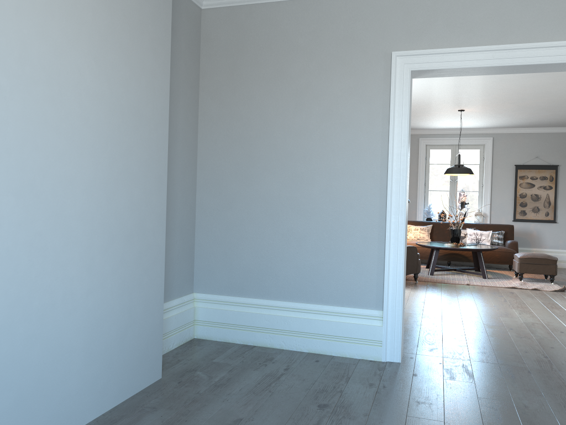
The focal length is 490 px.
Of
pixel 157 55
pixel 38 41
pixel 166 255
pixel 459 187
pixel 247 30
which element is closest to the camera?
pixel 38 41

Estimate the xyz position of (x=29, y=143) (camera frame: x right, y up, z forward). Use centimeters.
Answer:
(-104, 27, 200)

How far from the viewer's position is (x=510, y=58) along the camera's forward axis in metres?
3.26

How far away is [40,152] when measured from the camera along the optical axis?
2.06 metres

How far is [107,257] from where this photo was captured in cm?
250

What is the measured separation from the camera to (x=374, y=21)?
140 inches

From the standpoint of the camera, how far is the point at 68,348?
226 centimetres

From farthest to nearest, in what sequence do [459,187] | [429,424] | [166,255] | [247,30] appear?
[459,187], [247,30], [166,255], [429,424]

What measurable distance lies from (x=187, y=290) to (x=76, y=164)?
1840mm

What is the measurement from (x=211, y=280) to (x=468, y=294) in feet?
12.7

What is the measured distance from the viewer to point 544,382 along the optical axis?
10.4 feet

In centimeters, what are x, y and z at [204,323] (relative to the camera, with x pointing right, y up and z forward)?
(-63, -91, 393)

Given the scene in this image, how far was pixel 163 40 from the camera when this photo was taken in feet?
9.64

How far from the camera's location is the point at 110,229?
8.28 feet

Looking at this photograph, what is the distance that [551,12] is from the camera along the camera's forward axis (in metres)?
3.20

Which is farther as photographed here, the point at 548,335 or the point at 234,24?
the point at 548,335

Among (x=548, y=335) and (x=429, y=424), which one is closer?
(x=429, y=424)

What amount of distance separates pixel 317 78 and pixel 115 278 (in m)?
2.08

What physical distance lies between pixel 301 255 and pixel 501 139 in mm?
7742

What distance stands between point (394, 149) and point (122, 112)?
187 cm

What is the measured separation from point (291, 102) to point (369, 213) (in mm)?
1034

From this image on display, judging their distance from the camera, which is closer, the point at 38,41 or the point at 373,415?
the point at 38,41

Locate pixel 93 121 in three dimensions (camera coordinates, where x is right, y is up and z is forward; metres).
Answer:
(-0.92, 0.42, 2.37)
